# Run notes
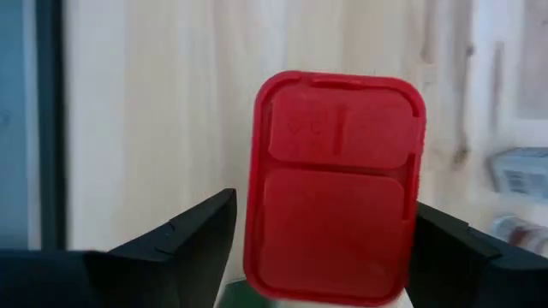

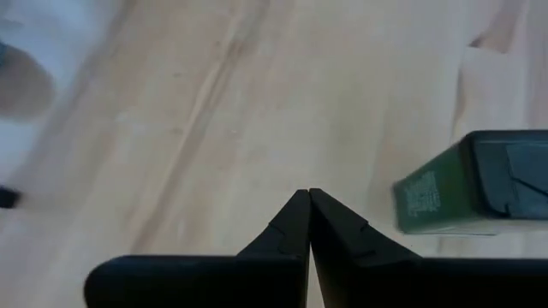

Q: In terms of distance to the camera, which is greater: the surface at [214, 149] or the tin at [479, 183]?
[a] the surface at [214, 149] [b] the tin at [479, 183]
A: a
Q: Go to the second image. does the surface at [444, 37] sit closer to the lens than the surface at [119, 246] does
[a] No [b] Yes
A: a
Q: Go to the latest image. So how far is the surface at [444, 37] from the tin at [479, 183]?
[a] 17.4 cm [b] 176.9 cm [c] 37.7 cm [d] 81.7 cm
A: a
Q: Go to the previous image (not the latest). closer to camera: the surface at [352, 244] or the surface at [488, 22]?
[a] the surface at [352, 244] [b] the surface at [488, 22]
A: a
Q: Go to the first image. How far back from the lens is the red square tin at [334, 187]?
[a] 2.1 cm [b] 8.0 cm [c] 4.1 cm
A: b
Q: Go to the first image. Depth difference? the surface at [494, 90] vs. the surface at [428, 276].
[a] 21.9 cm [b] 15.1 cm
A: a
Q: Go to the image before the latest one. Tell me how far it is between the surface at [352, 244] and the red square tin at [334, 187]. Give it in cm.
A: 1.8 cm
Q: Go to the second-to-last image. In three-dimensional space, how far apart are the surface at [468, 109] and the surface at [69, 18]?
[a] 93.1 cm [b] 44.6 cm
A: b
